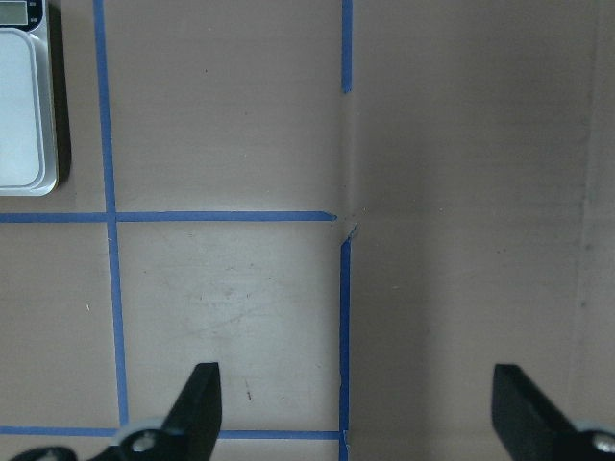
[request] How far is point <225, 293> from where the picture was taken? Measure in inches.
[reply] 18.3
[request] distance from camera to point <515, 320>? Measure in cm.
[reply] 46.7
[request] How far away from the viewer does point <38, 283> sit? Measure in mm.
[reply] 466
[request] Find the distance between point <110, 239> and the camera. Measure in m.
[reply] 0.458
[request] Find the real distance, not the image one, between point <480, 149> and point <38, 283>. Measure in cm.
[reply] 47.0
